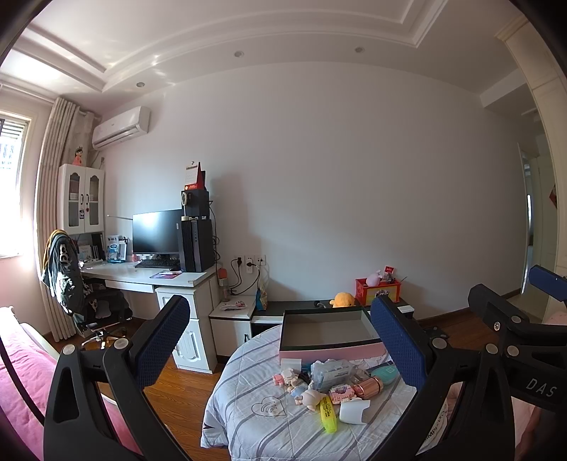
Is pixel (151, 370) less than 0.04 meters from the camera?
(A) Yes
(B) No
(B) No
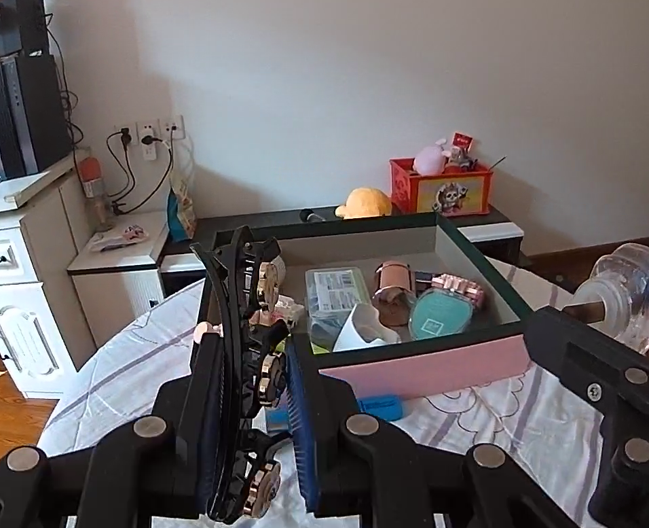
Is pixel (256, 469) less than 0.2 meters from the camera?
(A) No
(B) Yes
(B) Yes
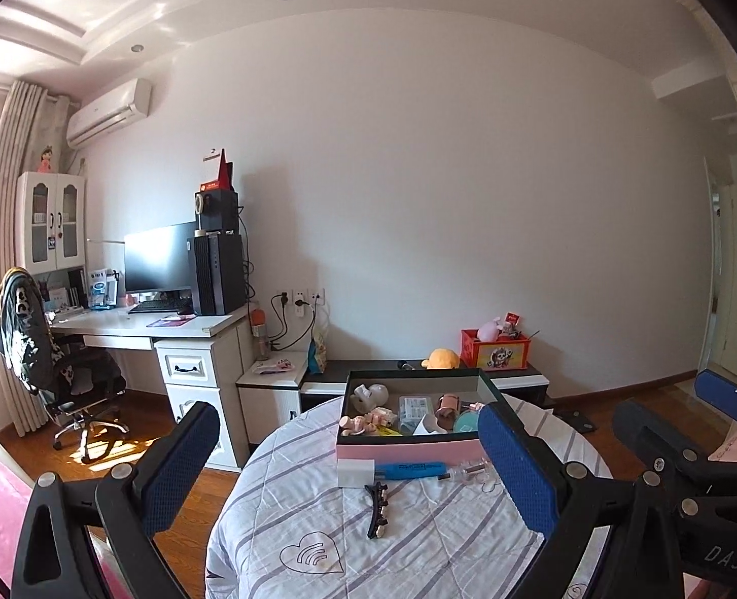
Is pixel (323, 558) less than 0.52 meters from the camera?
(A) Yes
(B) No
(A) Yes
